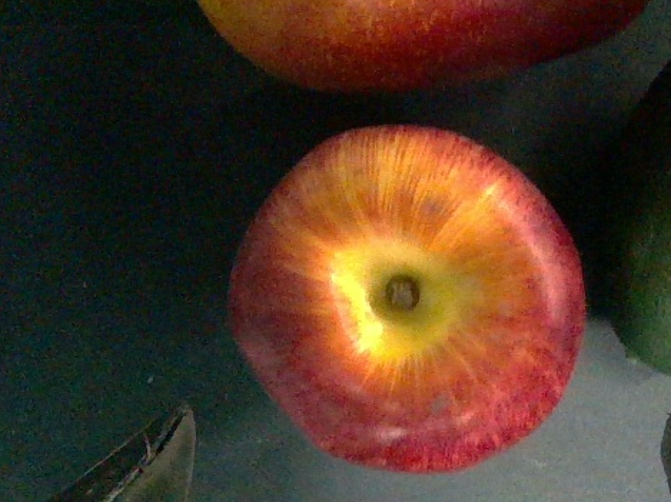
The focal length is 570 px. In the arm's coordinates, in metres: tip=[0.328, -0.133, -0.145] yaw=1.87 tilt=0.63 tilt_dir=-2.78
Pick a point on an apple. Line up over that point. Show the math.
Apple: pixel (408, 295)
Where the gripper would land: (423, 423)
Offset right in the image ≈ -0.003 m
Offset up in the image ≈ 0.024 m
Image right, in the arm's axes = (cos(yaw), sin(yaw)) = (cos(1.87), sin(1.87)) = (-0.295, 0.956)
Image up, in the arm's axes = (-sin(yaw), cos(yaw)) = (-0.956, -0.295)
Move = offset right × image right + offset up × image up = -0.003 × (-0.295, 0.956) + 0.024 × (-0.956, -0.295) = (-0.022, -0.010) m
New position = tip + move = (0.328, -0.133) + (-0.022, -0.010) = (0.306, -0.143) m
Distance to move = √((-0.022)² + (-0.010)²) = 0.024 m
Lined up already (within 0.02 m)? 0.024 ≥ 0.02, so no
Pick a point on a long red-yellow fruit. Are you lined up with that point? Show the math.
Long red-yellow fruit: pixel (424, 9)
Where the gripper would land: (423, 423)
Offset right in the image ≈ -0.001 m
Offset up in the image ≈ 0.080 m
Image right, in the arm's axes = (cos(yaw), sin(yaw)) = (cos(1.87), sin(1.87)) = (-0.295, 0.956)
Image up, in the arm's axes = (-sin(yaw), cos(yaw)) = (-0.956, -0.295)
Move = offset right × image right + offset up × image up = -0.001 × (-0.295, 0.956) + 0.080 × (-0.956, -0.295) = (-0.076, -0.025) m
New position = tip + move = (0.328, -0.133) + (-0.076, -0.025) = (0.252, -0.158) m
Distance to move = √((-0.076)² + (-0.025)²) = 0.080 m
Lined up (within 0.02 m)? 0.080 ≥ 0.02, so no
